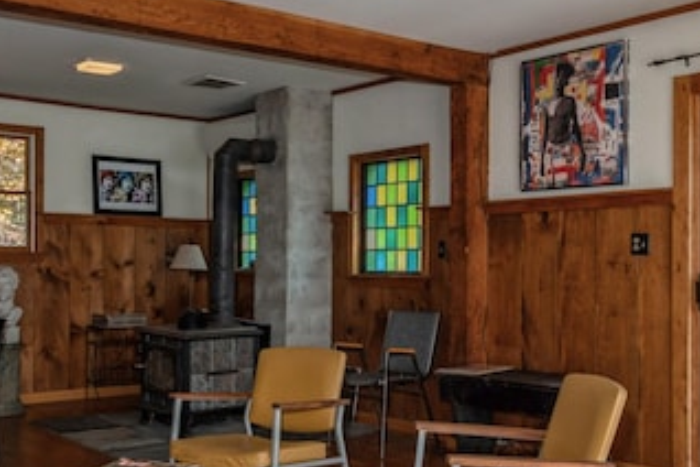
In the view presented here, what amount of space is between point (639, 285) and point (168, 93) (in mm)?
4330

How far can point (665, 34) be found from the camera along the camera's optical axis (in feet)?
15.7

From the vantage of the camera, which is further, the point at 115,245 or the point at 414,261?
the point at 115,245

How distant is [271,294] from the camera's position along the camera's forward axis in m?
7.21

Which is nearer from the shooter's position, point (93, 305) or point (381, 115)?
point (381, 115)

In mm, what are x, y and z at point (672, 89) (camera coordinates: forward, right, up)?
(4736, 1722, 772)

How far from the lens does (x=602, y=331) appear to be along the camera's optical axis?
5.10 meters

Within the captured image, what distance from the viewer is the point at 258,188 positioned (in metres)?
7.48

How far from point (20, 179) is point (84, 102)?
0.83 metres

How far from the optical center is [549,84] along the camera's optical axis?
543 centimetres

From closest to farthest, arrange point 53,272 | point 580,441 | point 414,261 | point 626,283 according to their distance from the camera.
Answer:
point 580,441 < point 626,283 < point 414,261 < point 53,272

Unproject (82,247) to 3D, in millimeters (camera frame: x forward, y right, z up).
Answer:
(8210, -2294, -130)

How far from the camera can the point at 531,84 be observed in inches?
218

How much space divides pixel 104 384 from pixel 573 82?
508 cm

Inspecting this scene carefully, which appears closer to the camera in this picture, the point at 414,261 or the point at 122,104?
the point at 414,261

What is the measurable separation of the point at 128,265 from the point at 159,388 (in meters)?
1.90

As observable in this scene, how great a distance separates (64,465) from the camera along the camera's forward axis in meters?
5.50

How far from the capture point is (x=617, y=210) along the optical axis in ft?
16.5

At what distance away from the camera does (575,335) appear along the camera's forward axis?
525 centimetres

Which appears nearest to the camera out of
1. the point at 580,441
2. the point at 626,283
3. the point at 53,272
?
the point at 580,441

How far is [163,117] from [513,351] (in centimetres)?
447

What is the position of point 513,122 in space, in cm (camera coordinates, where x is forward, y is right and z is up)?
(569, 104, 70)

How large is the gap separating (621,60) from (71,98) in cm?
479
